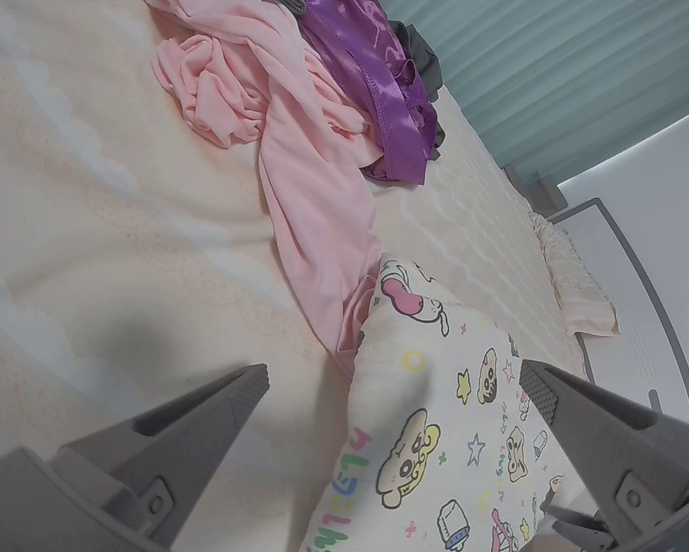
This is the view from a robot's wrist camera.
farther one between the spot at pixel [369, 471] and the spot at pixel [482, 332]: the spot at pixel [482, 332]
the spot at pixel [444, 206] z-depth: 34.9 cm
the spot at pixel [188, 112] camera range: 12.7 cm
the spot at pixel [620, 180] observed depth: 107.1 cm
